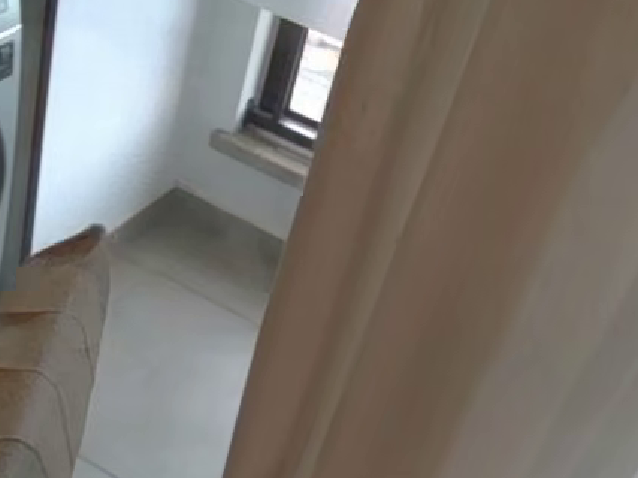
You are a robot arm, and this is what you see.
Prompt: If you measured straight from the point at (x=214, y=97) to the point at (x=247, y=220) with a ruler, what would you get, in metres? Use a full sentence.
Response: The point at (x=247, y=220) lies at a distance from the point at (x=214, y=97) of about 0.32 m.

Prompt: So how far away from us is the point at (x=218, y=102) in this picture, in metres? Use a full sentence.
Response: In this image, the depth of the point at (x=218, y=102) is roughly 2.37 m.

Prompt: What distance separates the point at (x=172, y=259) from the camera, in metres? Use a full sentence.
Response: The distance between the lens and the point at (x=172, y=259) is 2.31 m.

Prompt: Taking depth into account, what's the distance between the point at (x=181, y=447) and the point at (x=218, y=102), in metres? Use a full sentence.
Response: Measured in 3D, the distance from the point at (x=181, y=447) to the point at (x=218, y=102) is 0.89 m.

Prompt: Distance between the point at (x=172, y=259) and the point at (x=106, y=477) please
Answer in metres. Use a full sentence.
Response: The actual distance between the point at (x=172, y=259) and the point at (x=106, y=477) is close to 0.68 m.

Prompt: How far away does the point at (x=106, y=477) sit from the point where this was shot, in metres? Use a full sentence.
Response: The camera sees the point at (x=106, y=477) at a depth of 1.75 m.

